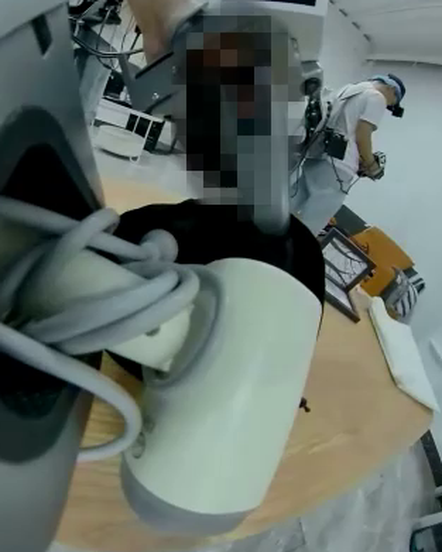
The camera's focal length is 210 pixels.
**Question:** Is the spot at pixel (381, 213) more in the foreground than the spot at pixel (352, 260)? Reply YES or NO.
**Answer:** NO

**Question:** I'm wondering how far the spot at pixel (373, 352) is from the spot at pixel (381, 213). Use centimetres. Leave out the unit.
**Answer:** 186.1

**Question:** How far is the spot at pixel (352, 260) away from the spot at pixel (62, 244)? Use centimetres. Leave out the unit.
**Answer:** 55.2

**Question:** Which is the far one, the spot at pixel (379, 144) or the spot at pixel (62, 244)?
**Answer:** spot at pixel (379, 144)

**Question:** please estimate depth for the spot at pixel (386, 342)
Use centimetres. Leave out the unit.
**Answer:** 40.0

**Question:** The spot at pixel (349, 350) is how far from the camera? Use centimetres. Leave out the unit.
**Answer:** 32.0

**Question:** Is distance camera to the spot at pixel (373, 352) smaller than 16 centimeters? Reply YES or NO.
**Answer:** NO

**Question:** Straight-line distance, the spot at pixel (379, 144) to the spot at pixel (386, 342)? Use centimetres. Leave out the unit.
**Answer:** 229.7

